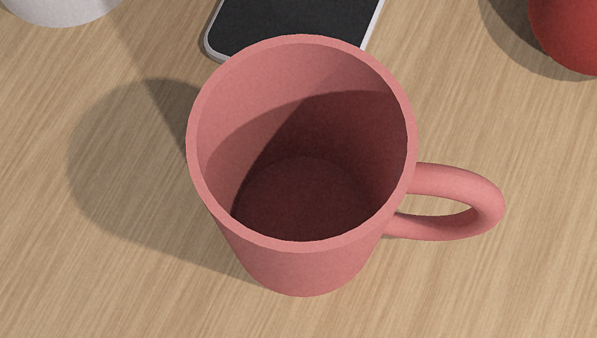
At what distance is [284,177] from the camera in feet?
0.932

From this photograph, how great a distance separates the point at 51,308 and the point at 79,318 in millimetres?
13

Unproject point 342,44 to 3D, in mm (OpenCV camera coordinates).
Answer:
(13, -37, 186)

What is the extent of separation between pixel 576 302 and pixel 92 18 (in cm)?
25.9

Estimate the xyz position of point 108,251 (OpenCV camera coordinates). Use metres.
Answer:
(-0.083, 0.036, 0.279)

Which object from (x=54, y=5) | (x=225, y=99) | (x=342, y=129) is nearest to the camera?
(x=225, y=99)

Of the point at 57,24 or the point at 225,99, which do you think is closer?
the point at 225,99

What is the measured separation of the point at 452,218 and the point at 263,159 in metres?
0.084

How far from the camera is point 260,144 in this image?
10.06 inches

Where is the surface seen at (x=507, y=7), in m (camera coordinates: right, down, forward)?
(0.103, -0.080, 0.313)

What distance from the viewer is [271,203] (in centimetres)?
28.0

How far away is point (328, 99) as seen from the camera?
0.729ft

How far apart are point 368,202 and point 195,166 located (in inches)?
4.65

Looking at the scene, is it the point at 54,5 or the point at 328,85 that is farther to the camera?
the point at 54,5

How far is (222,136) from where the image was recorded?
0.696ft

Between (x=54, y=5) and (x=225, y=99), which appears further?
(x=54, y=5)

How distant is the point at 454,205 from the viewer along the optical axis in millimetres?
283

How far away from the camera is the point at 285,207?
280 mm

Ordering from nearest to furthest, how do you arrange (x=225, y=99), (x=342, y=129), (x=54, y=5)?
(x=225, y=99) < (x=342, y=129) < (x=54, y=5)

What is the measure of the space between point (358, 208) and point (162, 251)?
3.46 inches

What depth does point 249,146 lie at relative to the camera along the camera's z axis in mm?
248

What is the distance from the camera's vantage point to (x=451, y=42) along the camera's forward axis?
0.308m

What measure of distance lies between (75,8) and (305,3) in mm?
109
